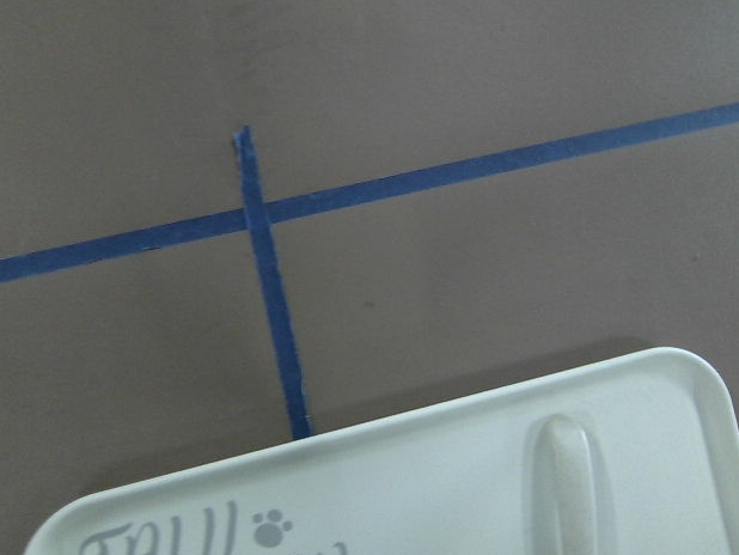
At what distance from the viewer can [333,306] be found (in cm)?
25.2

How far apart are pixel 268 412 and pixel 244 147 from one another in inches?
4.69

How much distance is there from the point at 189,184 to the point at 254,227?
34 millimetres

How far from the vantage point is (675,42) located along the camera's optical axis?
11.21 inches

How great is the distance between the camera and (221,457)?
24.0 centimetres

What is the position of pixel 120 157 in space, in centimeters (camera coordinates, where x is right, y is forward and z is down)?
(-11.0, 24.7, -5.3)

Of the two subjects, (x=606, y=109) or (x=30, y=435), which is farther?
(x=606, y=109)

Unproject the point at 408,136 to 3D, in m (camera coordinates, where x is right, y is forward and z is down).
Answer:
(0.018, 0.264, -0.066)

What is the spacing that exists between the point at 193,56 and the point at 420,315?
15.7cm

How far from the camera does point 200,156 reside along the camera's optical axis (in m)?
0.251

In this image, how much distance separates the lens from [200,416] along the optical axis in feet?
0.791

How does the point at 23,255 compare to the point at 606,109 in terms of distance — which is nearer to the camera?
the point at 23,255

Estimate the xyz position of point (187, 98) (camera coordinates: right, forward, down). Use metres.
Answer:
(-0.082, 0.253, -0.081)

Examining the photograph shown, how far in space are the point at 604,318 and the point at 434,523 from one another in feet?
0.408

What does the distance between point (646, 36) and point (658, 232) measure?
0.101m

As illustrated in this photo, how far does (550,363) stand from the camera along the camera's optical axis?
0.261 meters

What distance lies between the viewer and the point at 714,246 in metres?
0.277

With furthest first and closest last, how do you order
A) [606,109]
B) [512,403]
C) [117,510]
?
[606,109] > [512,403] > [117,510]

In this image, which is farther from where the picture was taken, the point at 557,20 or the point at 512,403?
the point at 557,20

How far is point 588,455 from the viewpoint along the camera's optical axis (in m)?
0.249

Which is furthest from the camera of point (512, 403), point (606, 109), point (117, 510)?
point (606, 109)

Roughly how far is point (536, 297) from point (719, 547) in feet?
0.478

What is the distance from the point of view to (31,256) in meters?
0.239
